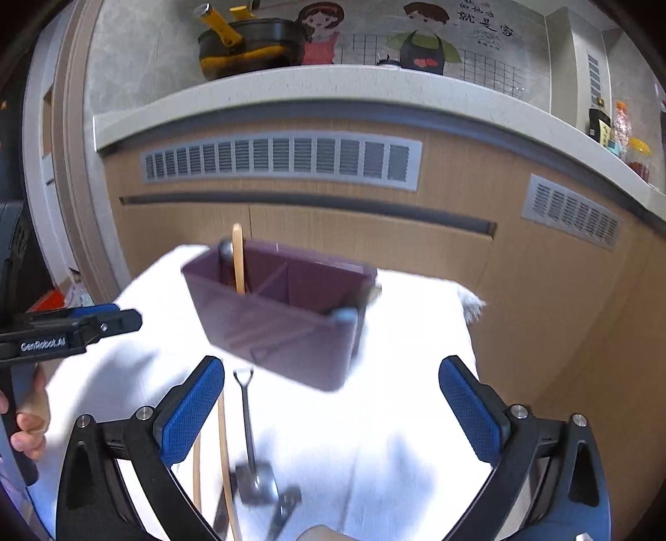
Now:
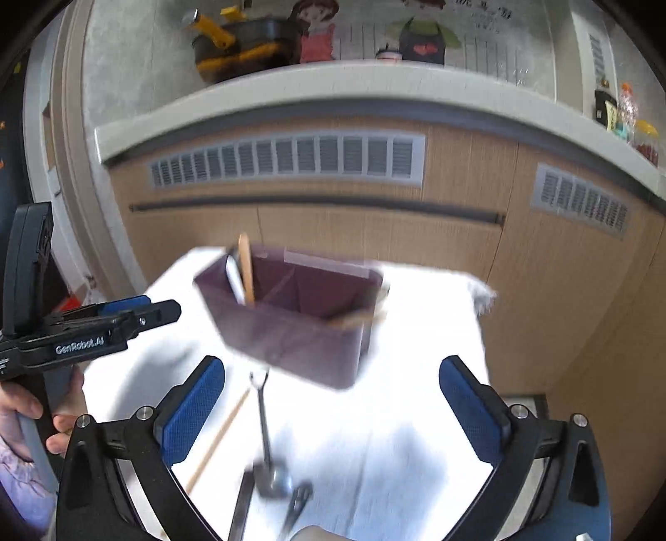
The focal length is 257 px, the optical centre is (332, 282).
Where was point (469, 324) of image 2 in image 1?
[460, 330]
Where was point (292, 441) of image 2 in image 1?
[277, 444]
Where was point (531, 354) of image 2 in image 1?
[518, 365]
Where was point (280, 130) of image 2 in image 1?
[278, 128]
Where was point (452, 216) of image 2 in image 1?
[444, 223]
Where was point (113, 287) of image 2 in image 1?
[98, 282]
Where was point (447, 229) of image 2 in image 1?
[439, 236]
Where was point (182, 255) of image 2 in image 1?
[168, 251]
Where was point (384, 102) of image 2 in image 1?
[384, 106]
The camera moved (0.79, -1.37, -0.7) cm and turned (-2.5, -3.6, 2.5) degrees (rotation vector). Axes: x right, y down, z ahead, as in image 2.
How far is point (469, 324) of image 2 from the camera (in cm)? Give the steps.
Same point in image 1: (460, 330)
Lens distortion: too large to triangulate
Depth ≈ 31.0 cm
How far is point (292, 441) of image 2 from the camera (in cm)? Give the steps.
Same point in image 1: (277, 444)
Lens distortion: too large to triangulate
Depth ≈ 20.3 cm
